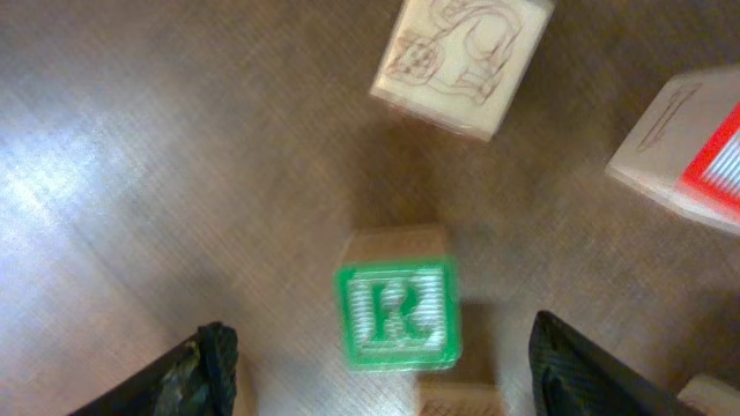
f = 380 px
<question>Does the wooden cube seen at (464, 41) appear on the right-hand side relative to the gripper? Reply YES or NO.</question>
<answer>YES</answer>
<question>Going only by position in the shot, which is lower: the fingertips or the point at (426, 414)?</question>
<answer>The point at (426, 414) is lower in the shot.</answer>
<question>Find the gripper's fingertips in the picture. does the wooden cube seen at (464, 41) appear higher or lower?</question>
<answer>In the picture, the wooden cube seen at (464, 41) appears higher than the gripper's fingertips.</answer>
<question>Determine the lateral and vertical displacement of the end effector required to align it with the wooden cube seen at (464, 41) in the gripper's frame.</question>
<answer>The in-plane displacement from the gripper axis to the wooden cube seen at (464, 41) amounts to 22 mm right and 69 mm up.</answer>
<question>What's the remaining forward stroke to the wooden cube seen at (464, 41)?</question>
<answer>The wooden cube seen at (464, 41) is 21 mm ahead.</answer>
